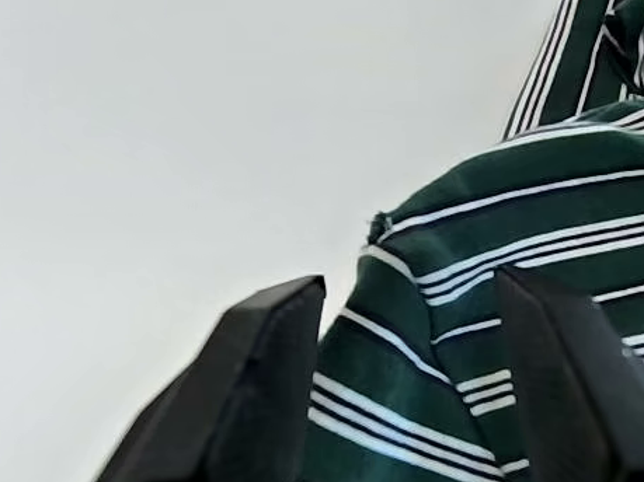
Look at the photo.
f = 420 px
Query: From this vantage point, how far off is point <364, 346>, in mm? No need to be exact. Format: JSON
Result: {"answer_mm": 116}
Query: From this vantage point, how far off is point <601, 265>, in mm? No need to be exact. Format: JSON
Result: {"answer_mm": 121}
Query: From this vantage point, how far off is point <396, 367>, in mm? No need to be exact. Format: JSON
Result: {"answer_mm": 115}
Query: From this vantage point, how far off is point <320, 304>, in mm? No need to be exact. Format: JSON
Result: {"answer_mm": 95}
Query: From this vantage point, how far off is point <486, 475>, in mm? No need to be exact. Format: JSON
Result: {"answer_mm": 116}
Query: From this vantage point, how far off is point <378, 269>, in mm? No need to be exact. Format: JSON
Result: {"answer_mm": 125}
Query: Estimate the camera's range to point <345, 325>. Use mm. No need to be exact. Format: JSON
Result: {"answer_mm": 118}
